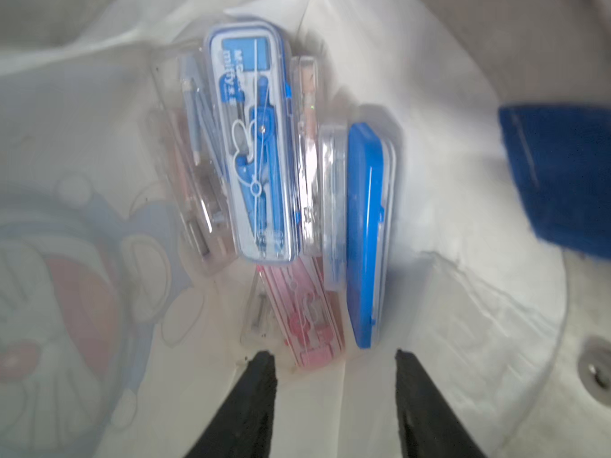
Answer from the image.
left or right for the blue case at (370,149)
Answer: Right.
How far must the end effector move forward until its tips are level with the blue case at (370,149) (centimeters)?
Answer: 10.3cm.
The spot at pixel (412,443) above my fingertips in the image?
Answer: No.
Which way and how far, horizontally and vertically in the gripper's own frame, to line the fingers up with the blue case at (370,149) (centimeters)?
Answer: Right: 1.8cm / up: 3.6cm.
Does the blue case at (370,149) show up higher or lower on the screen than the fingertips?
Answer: Higher.
